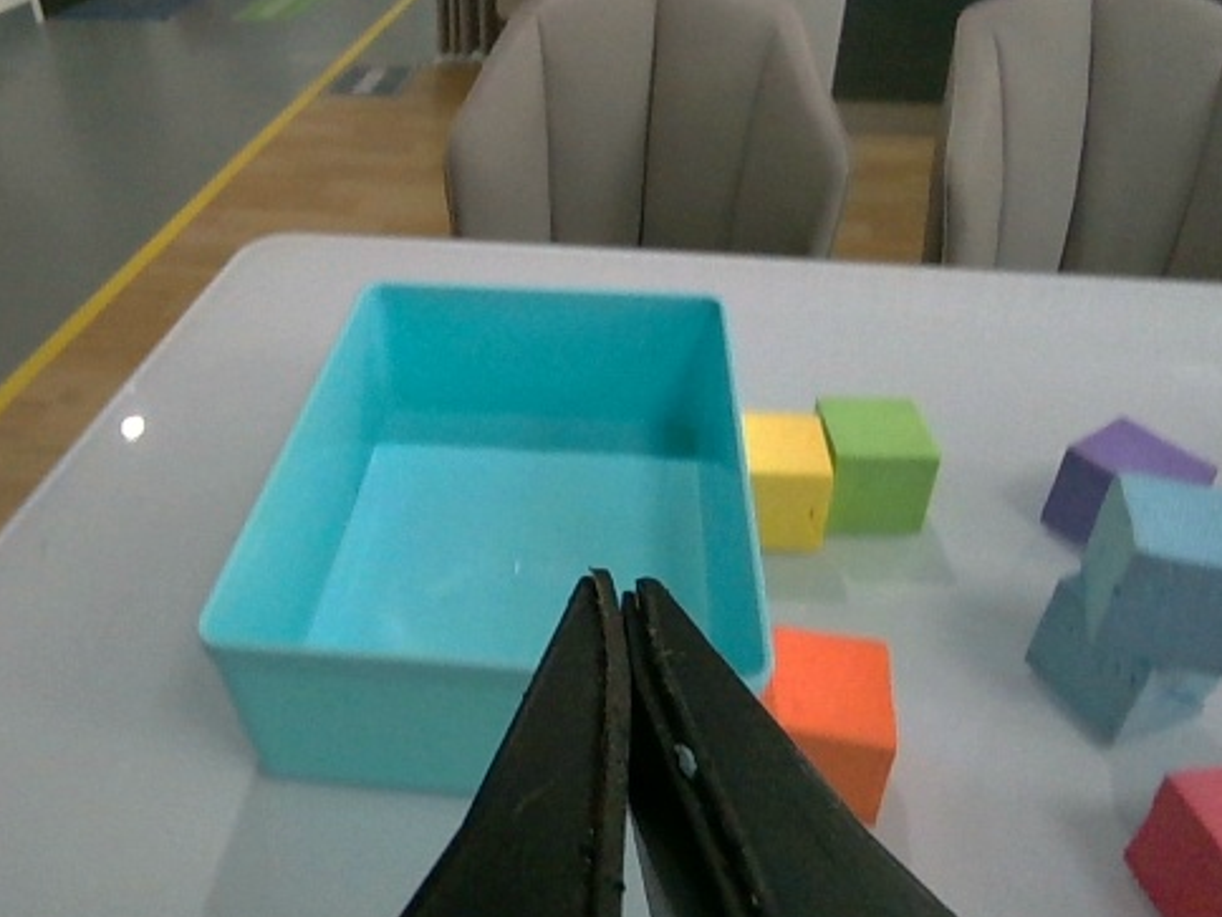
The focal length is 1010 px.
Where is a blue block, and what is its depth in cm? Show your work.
Location: (1182, 559)
Edge pixels: (1165, 669), (1198, 485)
Apparent span = sqrt((1198 - 1165)^2 + (669 - 485)^2) = 187 px
True span ≈ 8.4 cm
Distance from the camera = focal length * true span / apparent span = 1010 * 8.4 / 187 = 45.4 cm
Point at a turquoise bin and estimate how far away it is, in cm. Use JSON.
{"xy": [412, 584], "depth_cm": 58.2}
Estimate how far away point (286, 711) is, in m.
0.432
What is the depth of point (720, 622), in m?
0.512
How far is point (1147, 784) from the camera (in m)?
0.467
